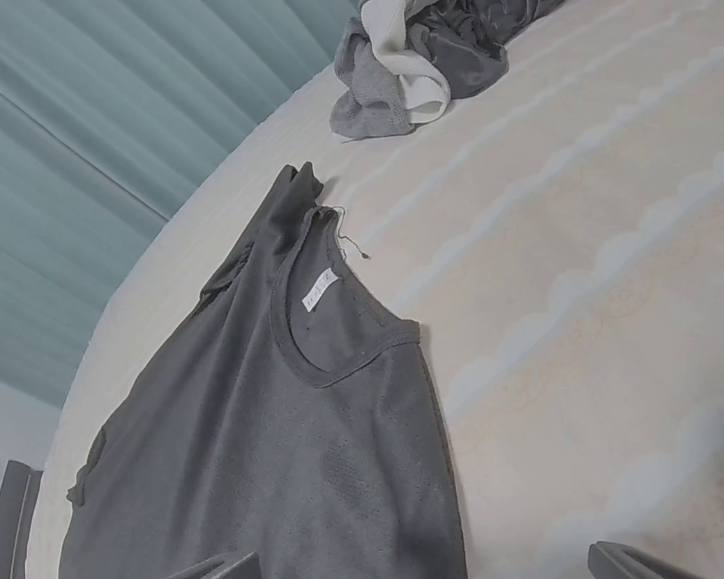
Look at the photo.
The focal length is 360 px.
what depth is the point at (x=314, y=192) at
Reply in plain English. The z-distance from the camera to the point at (x=314, y=192) is 14.8 inches.
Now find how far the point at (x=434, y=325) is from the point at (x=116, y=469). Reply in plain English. Going straight from the point at (x=116, y=469) to the point at (x=434, y=325) covers 16.0 inches.
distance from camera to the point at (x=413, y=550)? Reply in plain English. The camera sees the point at (x=413, y=550) at a depth of 4.3 inches.
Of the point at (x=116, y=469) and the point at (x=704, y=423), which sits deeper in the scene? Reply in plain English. Comparing the point at (x=704, y=423) and the point at (x=116, y=469), the more distant object is the point at (x=116, y=469).
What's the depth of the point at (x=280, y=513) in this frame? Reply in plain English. From where the picture was taken, the point at (x=280, y=513) is about 6.4 inches away.
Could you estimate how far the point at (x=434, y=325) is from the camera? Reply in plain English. The range from the camera to the point at (x=434, y=325) is 6.9 inches.
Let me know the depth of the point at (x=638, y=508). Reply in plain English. The point at (x=638, y=508) appears at a camera distance of 3.0 inches.
